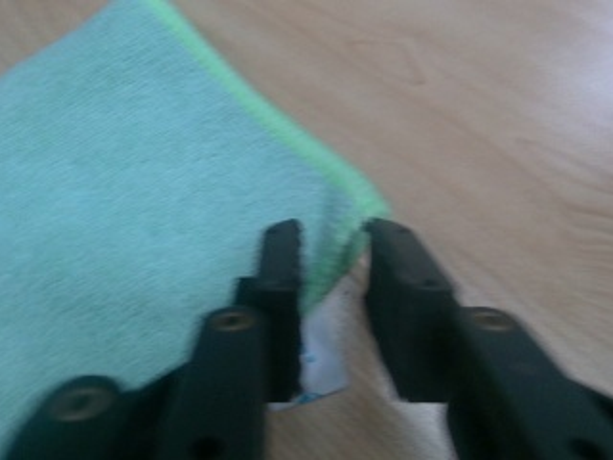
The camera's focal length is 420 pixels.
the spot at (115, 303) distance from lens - 10 centimeters.
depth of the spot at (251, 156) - 12 centimeters.
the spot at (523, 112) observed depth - 14 centimeters.
